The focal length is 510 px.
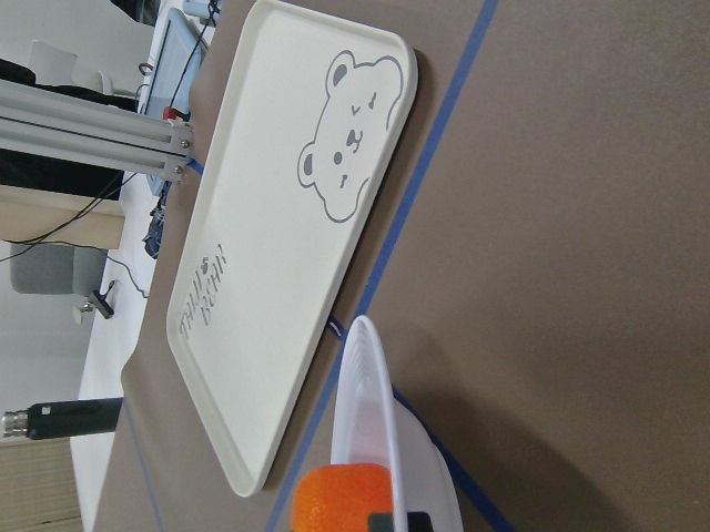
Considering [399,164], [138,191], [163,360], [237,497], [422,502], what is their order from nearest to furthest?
1. [422,502]
2. [399,164]
3. [237,497]
4. [163,360]
5. [138,191]

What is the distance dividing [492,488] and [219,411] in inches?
12.54

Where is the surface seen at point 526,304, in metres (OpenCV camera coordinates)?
(0.080, 0.019, 0.242)

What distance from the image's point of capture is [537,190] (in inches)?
9.54

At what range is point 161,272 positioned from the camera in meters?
0.66

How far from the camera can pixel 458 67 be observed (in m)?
0.29

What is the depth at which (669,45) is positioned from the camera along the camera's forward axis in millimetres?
201

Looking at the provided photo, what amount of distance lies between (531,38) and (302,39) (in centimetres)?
22.7

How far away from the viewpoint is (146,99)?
1.05m

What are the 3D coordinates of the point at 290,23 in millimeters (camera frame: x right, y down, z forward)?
(-57, -206, 439)

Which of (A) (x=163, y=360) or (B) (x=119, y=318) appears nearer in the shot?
(A) (x=163, y=360)

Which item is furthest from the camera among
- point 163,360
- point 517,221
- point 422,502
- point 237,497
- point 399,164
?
point 163,360

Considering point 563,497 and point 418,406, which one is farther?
point 418,406

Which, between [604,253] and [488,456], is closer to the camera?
[604,253]

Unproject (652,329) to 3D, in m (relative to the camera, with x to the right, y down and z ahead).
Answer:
(0.115, 0.025, 0.198)

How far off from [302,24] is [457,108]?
0.20 meters

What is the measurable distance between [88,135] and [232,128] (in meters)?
0.16

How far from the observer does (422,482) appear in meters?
0.18

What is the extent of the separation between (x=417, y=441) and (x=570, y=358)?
79 millimetres

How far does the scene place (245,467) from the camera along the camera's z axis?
442 mm

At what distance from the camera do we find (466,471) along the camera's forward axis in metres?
0.26

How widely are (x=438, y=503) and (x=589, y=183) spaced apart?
146 mm

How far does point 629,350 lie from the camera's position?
204 millimetres
